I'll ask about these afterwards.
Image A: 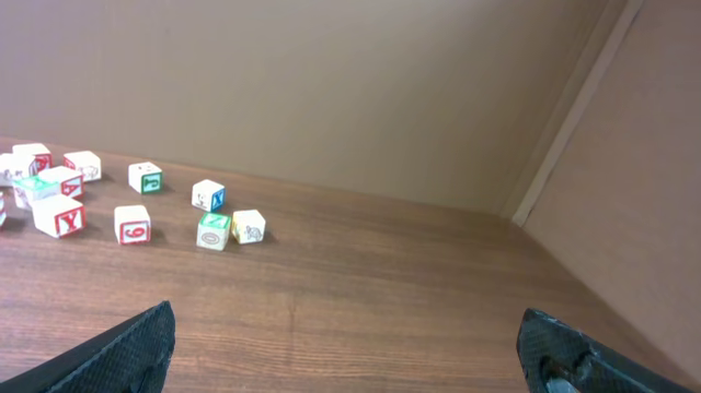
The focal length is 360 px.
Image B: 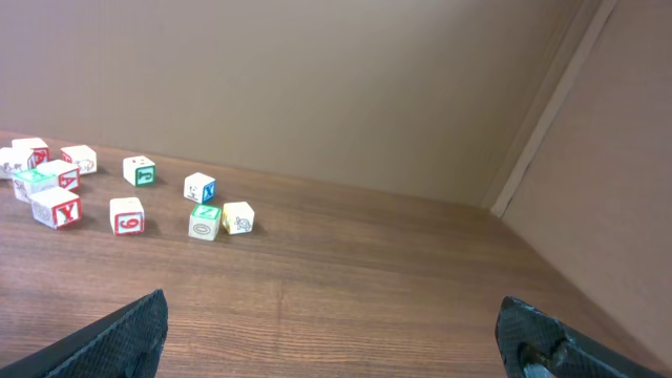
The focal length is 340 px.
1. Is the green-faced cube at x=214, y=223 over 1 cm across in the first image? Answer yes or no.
Yes
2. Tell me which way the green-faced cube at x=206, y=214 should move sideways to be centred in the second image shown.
Right
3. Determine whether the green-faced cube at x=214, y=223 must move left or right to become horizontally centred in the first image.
Right
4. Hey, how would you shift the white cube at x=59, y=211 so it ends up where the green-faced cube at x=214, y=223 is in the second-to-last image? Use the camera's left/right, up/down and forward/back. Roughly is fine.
14 cm to the right, 2 cm down, 5 cm forward
